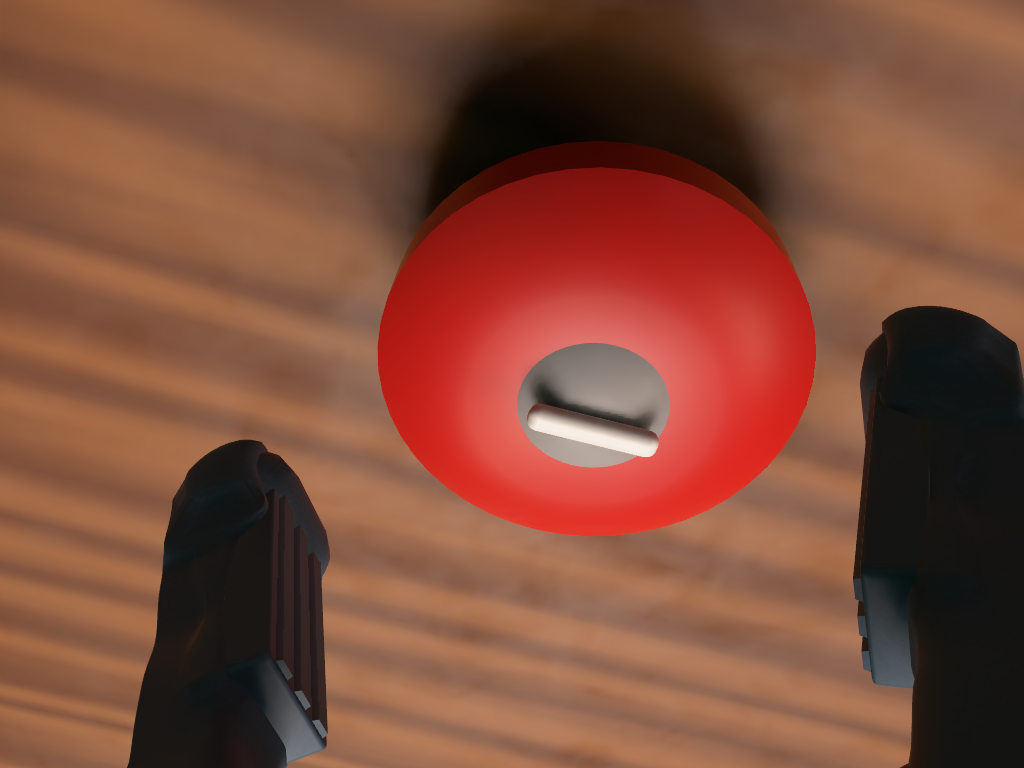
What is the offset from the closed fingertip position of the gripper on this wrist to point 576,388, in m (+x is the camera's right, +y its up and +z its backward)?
(0.003, 0.007, -0.039)

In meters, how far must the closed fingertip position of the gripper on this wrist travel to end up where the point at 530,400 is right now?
0.045

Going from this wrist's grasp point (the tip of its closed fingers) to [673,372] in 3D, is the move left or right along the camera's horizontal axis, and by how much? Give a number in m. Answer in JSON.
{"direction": "right", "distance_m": 0.021}

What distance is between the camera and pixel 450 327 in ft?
0.542

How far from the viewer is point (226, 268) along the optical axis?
21.1cm

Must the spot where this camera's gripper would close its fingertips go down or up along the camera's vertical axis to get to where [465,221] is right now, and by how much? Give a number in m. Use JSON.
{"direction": "up", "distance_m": 0.036}

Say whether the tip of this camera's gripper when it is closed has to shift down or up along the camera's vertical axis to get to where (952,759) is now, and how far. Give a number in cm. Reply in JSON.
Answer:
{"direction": "down", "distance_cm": 1.9}

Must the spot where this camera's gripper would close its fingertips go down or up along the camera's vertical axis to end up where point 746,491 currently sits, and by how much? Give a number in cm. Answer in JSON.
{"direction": "down", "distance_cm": 2.0}

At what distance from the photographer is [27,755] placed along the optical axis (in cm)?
32.4

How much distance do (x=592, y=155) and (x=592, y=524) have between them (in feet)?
0.247

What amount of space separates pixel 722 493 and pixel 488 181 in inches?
3.08

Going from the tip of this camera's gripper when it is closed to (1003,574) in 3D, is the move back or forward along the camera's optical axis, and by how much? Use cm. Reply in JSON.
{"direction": "back", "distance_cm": 4.5}

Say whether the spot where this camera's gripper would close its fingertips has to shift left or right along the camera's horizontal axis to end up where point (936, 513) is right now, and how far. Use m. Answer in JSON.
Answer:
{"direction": "right", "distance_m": 0.031}

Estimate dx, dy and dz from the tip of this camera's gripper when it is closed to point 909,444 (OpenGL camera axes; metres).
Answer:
(0.032, 0.002, 0.030)

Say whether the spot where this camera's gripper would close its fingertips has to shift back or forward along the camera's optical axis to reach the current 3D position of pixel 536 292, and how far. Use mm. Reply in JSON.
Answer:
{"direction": "forward", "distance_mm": 35}

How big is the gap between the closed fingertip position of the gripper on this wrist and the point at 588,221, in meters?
0.048

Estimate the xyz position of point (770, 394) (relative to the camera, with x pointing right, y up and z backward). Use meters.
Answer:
(0.048, -0.002, -0.170)

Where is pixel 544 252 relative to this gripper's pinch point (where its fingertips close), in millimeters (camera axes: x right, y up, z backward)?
(-2, 30, -34)

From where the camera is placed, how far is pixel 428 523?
9.85 inches

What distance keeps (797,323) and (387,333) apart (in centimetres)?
7.6
